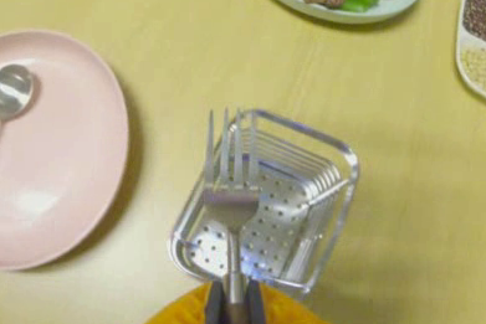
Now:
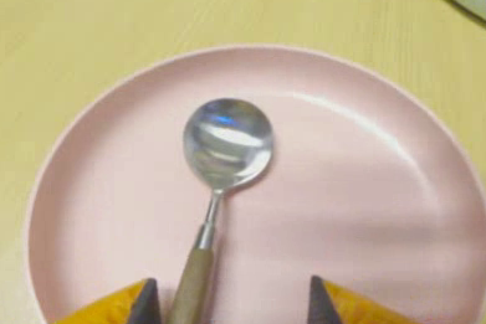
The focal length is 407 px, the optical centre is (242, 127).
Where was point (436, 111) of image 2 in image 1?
[167, 79]
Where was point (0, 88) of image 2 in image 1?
out of view
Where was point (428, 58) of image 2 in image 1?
[187, 34]
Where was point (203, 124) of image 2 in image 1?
out of view
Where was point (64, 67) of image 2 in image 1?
out of view
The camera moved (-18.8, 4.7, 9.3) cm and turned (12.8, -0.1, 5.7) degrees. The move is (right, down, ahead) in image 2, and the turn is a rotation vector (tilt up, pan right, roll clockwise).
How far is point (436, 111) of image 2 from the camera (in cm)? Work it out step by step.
Match in image 1: (167, 79)
Lens distortion: too large to triangulate
Estimated depth ≈ 24.1 cm
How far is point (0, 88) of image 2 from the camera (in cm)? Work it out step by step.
Match in image 1: out of view, so can't triangulate
Estimated depth ≈ 24.0 cm
